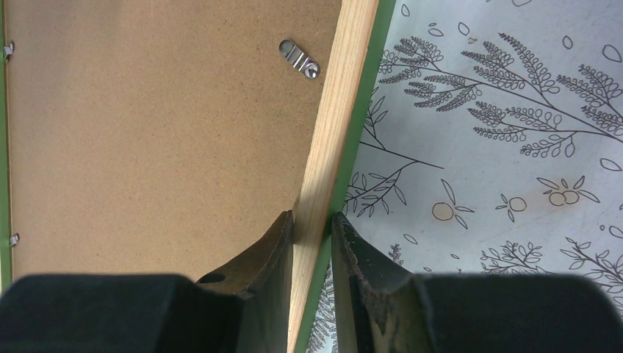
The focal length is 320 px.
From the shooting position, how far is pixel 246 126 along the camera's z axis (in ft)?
0.531

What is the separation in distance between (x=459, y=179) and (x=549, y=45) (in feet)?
0.184

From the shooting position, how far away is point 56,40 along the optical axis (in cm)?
22.9

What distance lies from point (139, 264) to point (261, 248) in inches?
6.66

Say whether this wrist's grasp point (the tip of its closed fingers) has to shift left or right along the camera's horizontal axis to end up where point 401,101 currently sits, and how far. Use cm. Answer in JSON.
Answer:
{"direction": "right", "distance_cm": 3.8}

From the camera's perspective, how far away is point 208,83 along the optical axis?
6.68 inches

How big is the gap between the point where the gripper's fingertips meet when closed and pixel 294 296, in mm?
38

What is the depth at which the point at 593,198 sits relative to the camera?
11.2 centimetres

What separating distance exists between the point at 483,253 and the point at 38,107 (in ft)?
1.085

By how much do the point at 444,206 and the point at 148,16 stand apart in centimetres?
19.2

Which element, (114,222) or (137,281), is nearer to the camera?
(137,281)

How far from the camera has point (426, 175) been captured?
5.37 inches

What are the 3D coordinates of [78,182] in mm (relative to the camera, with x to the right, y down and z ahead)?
(-182, 1, 243)

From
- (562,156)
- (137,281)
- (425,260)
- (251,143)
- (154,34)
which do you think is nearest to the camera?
(137,281)

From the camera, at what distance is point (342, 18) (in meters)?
0.121

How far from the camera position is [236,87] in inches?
6.35

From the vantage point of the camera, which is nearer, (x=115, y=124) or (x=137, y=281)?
(x=137, y=281)

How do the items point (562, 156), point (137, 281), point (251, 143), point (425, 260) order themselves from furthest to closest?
1. point (251, 143)
2. point (425, 260)
3. point (562, 156)
4. point (137, 281)

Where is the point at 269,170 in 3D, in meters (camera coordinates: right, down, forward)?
(-0.022, -0.005, 0.159)

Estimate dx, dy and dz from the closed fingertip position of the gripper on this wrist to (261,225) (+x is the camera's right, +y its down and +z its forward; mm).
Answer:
(-27, 5, 18)

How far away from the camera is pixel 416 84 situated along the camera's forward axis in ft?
0.438

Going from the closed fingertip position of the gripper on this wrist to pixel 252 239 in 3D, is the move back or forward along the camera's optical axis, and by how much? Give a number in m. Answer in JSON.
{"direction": "forward", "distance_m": 0.021}

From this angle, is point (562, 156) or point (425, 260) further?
point (425, 260)

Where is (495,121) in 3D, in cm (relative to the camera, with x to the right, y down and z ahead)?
(7.0, -2.3, 12.2)

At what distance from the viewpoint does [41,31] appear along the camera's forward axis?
0.237 meters

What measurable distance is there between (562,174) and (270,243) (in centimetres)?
10.7

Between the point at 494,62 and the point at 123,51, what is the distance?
207 millimetres
